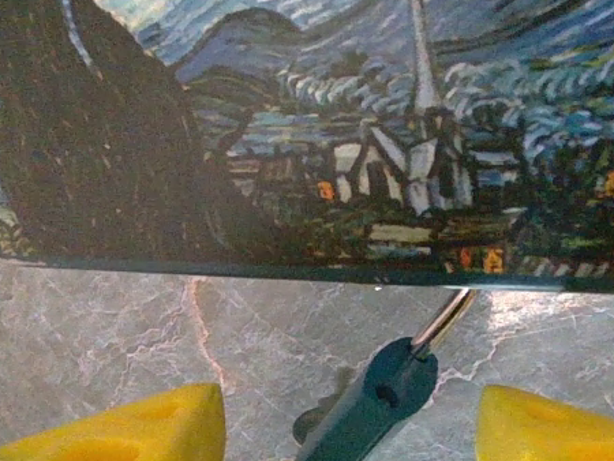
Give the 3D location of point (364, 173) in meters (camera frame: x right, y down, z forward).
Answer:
(0.008, -0.008, 0.071)

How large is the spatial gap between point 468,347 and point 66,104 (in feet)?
0.41

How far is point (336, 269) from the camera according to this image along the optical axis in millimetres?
78

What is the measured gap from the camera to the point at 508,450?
0.08 meters

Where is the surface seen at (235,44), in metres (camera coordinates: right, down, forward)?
(-0.010, -0.025, 0.072)

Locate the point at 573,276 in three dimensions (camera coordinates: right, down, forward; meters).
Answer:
(0.033, 0.006, 0.063)

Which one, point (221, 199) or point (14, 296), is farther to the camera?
point (14, 296)

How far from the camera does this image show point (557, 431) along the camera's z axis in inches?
2.81

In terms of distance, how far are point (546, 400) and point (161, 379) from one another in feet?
0.58

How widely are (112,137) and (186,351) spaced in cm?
14.1

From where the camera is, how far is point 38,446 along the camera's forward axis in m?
0.07

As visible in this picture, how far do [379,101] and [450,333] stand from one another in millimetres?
110

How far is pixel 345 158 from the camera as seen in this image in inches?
2.80

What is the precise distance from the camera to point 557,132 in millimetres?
58

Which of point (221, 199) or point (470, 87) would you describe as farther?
point (221, 199)

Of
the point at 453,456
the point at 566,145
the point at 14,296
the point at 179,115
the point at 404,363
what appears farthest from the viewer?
the point at 14,296

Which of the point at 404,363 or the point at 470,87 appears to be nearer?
the point at 470,87

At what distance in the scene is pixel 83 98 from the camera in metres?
0.09

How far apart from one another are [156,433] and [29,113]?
57 mm

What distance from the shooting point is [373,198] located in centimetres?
7.1

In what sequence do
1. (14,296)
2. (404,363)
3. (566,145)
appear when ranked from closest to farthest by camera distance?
(566,145), (404,363), (14,296)

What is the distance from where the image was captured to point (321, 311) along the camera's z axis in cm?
17.7

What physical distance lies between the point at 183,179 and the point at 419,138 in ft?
0.12
